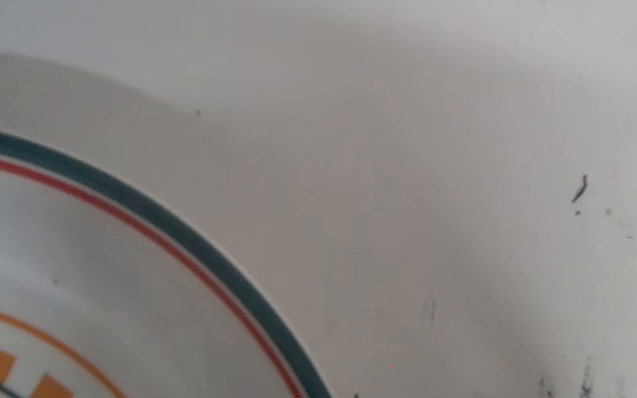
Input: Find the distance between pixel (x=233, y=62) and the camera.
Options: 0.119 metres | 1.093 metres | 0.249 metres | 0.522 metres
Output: 0.119 metres
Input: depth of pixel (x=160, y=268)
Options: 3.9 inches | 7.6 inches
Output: 3.9 inches
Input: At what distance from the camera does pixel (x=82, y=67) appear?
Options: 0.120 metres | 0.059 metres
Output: 0.120 metres
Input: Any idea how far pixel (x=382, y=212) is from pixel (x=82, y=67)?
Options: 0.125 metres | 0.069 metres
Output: 0.069 metres
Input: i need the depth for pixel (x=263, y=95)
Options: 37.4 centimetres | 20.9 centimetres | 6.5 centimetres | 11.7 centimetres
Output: 11.7 centimetres
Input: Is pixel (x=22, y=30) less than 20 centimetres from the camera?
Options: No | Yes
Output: Yes
